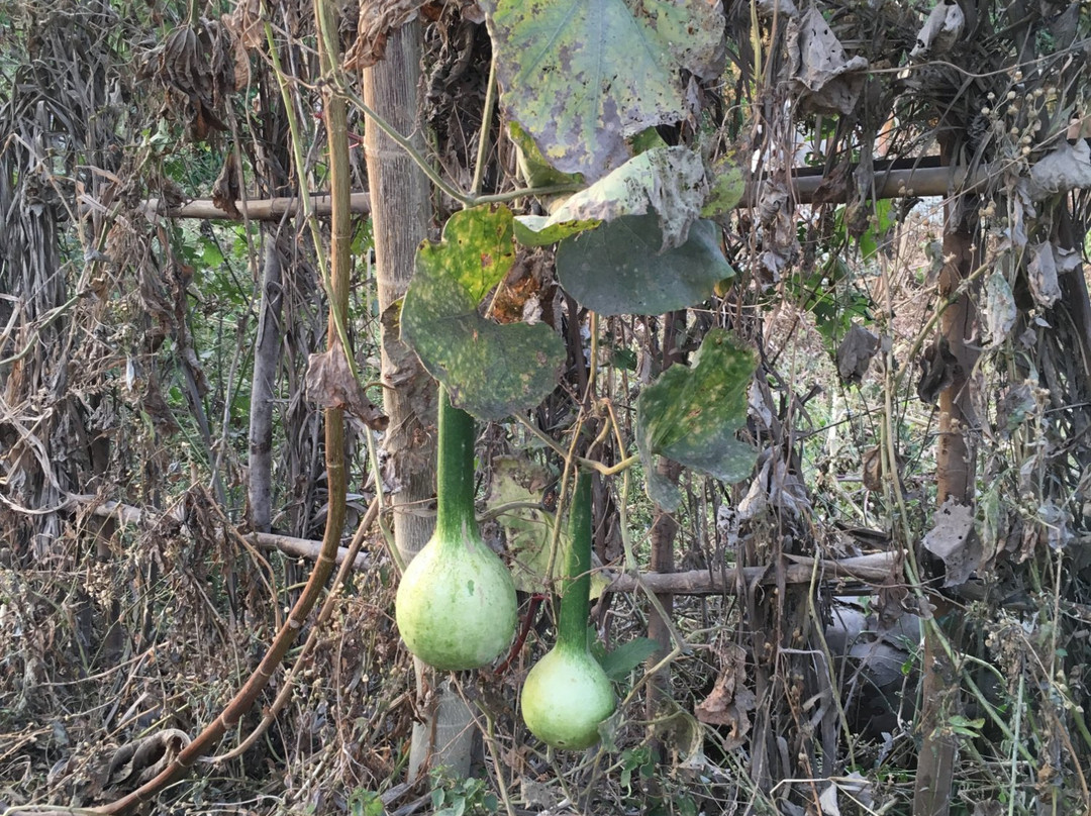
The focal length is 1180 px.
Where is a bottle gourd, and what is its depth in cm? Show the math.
Pixel: (571, 661)
Opposite edges: (562, 746), (584, 474)
Apparent size = √((584 − 562)² + (746 − 474)²) = 273 px
Real size ≈ 28.3 cm
Distance = focal length × real size / apparent size = 1180 × 28.3 / 273 = 122.3 cm
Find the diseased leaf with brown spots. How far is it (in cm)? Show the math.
Pixel: (467, 335)
Opposite edges: (448, 221), (506, 416)
Apparent size = √((506 − 448)² + (416 − 221)²) = 203 px
Real size ≈ 18.8 cm
Distance = focal length × real size / apparent size = 1180 × 18.8 / 203 = 109.3 cm
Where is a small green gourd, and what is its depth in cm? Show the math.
Pixel: (455, 569)
Opposite edges: (441, 388), (458, 669)
Apparent size = √((458 − 441)² + (669 − 388)²) = 282 px
Real size ≈ 27.7 cm
Distance = focal length × real size / apparent size = 1180 × 27.7 / 282 = 115.9 cm
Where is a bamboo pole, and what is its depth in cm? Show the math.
Pixel: (803, 193)
Opposite edges: (141, 206), (986, 174)
Apparent size = √((986 − 141)² + (206 − 174)²) = 846 px
Real size ≈ 116.4 cm
Distance = focal length × real size / apparent size = 1180 × 116.4 / 846 = 162.4 cm
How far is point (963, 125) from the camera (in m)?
1.596
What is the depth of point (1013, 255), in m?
1.498
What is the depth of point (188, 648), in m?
2.229
